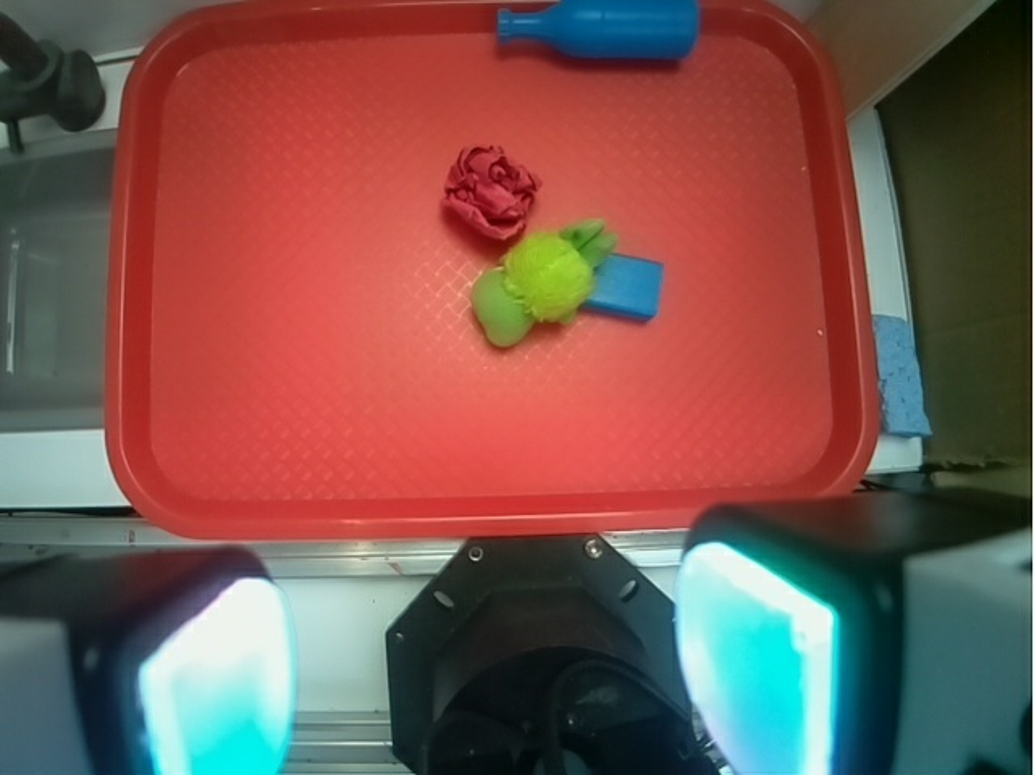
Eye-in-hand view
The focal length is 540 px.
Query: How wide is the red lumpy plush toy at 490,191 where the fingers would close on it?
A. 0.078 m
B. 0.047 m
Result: B
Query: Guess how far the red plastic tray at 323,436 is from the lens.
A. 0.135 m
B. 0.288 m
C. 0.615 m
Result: B
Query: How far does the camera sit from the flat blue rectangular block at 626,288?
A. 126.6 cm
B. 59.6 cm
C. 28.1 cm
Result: C
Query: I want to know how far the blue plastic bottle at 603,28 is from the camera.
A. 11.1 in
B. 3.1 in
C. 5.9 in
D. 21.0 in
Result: A
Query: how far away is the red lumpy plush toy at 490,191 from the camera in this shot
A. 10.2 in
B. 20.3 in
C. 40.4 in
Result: A
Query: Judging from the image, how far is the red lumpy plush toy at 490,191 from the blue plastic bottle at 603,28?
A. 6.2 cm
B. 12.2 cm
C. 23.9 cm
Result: B
